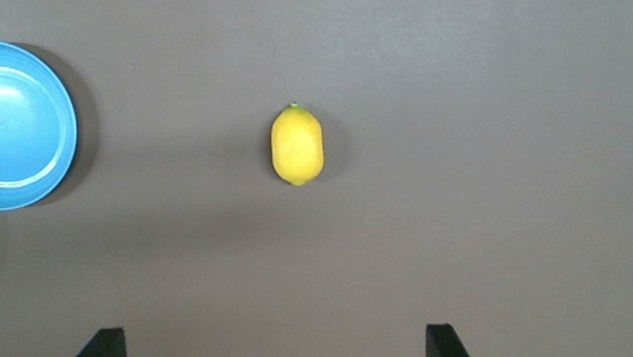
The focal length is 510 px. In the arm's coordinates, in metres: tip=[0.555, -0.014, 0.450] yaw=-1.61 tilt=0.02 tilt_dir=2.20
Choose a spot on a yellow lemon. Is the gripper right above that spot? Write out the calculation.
Yellow lemon: pixel (295, 145)
Going straight down, the gripper lands at: (304, 154)
Gap right in the image: about -0.010 m
Gap up in the image: about 0.010 m
Image right, in the arm's axes = (cos(yaw), sin(yaw)) = (cos(-1.61), sin(-1.61)) = (-0.039, -0.999)
Image up, in the arm's axes = (-sin(yaw), cos(yaw)) = (0.999, -0.039)
Move = gap right * image right + gap up * image up = -0.010 * (-0.039, -0.999) + 0.010 * (0.999, -0.039) = (0.010, 0.010) m
Target = tip + move = (0.555, -0.014) + (0.010, 0.010) = (0.565, -0.004) m
Distance to move = sqrt(0.010^2 + 0.010^2) = 0.014 m
Lined up (within 0.02 m)? 0.014 < 0.02, so yes
